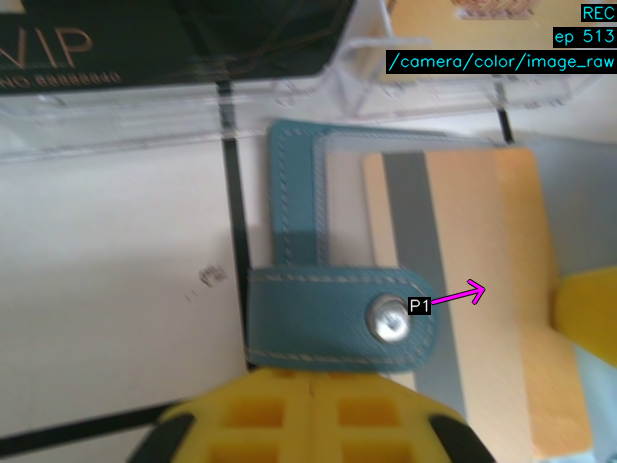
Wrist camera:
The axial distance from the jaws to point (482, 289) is 2.1 cm.
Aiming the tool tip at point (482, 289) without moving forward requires 4.8 cm right and 1.0 cm up.
